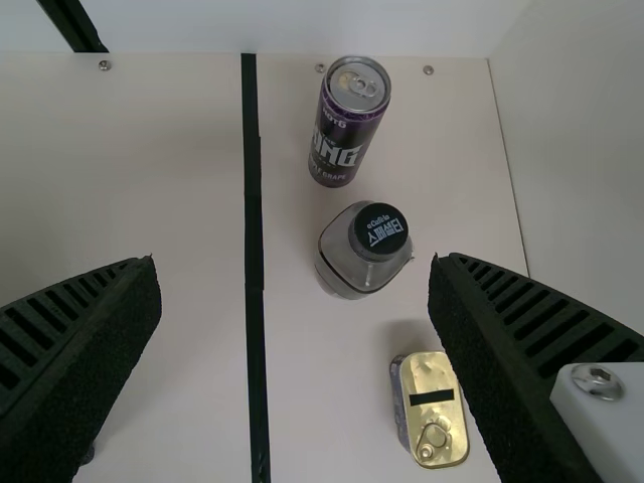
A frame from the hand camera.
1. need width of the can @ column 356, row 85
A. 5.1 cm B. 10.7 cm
A. 5.1 cm
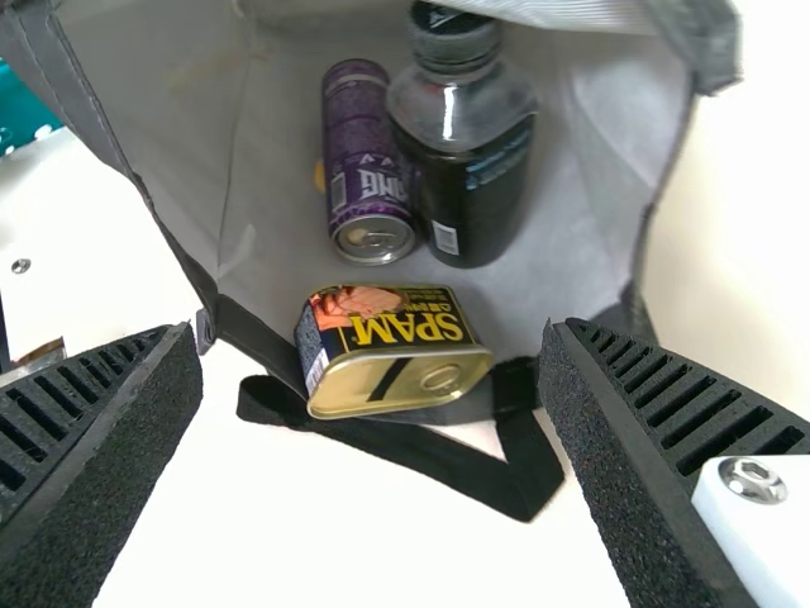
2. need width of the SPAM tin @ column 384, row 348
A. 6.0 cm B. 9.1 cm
B. 9.1 cm
